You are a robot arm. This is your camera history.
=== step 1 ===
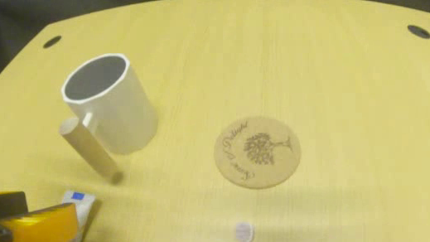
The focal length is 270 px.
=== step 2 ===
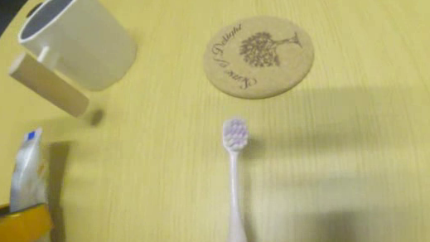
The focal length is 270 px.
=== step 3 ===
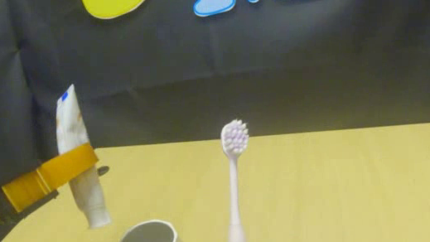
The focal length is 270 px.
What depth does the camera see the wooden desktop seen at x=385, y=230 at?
Approximately 11.4 inches.
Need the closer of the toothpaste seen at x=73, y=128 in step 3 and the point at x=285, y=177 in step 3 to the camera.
The toothpaste seen at x=73, y=128 in step 3.
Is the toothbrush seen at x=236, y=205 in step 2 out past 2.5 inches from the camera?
Yes.
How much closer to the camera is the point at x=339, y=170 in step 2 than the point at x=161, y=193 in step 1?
4.1 inches.
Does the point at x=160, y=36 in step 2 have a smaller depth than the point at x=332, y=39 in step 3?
Yes.
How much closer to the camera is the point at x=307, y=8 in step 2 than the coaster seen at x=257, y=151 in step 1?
1.8 inches.
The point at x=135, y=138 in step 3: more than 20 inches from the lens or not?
Yes.
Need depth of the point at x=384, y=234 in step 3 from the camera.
Approximately 11.1 inches.
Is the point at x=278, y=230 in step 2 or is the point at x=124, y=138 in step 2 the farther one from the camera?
The point at x=124, y=138 in step 2.
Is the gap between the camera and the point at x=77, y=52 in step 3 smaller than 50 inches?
Yes.
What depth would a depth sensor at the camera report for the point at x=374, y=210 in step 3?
Approximately 13.2 inches.
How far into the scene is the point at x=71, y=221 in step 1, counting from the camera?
Approximately 6.5 inches.
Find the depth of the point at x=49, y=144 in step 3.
Approximately 43.8 inches.
